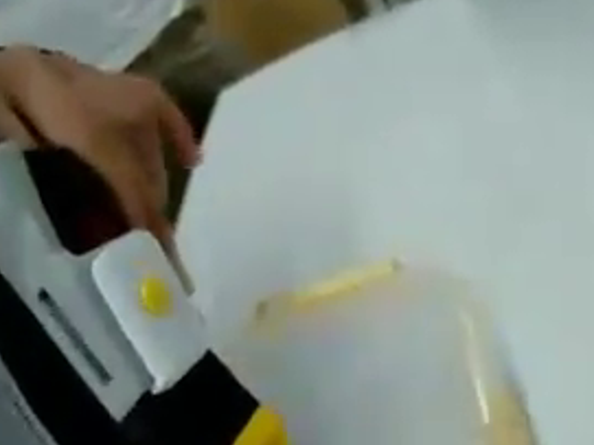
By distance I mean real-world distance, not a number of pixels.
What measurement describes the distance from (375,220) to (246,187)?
0.144 metres

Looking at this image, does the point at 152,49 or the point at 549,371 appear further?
the point at 152,49

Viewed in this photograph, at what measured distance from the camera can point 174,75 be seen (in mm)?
725

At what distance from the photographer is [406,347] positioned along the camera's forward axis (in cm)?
21.5

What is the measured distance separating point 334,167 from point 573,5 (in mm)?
252

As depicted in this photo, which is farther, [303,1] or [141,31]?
[303,1]

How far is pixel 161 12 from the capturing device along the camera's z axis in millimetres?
697

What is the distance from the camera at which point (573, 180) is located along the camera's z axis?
217 mm

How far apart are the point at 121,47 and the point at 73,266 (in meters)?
0.663

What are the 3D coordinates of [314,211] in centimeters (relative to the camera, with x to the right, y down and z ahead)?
(1.2, -0.7, 31.8)

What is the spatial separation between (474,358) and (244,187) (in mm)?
252

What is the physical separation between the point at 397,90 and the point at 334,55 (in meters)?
0.135

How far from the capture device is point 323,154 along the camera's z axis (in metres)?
0.355

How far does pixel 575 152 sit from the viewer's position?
22.8 cm

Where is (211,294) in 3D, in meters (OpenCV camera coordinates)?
(-0.063, 0.049, 0.329)

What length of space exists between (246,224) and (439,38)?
0.765ft

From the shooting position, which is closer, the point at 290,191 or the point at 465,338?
the point at 465,338

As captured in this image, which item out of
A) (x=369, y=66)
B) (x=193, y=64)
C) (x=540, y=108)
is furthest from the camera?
(x=193, y=64)

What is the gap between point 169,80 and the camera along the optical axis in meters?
0.723

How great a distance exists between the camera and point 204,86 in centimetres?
76.2

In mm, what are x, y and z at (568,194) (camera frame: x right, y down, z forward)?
(140, -18, 214)

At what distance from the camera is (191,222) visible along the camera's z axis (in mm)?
407

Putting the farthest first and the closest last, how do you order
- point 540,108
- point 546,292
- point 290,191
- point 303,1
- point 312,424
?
point 303,1, point 290,191, point 540,108, point 312,424, point 546,292
